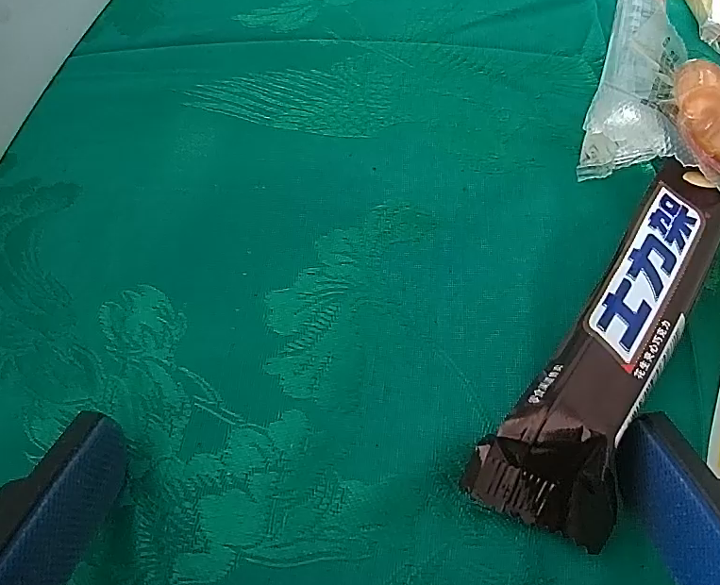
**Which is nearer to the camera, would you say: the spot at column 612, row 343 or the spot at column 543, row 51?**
the spot at column 612, row 343

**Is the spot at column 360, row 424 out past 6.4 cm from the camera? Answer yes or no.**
yes

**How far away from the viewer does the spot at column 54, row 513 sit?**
roughly 8.3 cm

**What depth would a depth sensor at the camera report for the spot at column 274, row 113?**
roughly 16.4 cm

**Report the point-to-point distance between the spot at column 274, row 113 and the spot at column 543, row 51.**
roughly 9.4 cm

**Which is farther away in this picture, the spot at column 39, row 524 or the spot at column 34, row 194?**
the spot at column 34, row 194

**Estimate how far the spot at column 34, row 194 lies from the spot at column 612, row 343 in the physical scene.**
roughly 15.6 cm

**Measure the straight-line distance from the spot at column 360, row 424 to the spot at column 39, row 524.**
roughly 6.4 cm

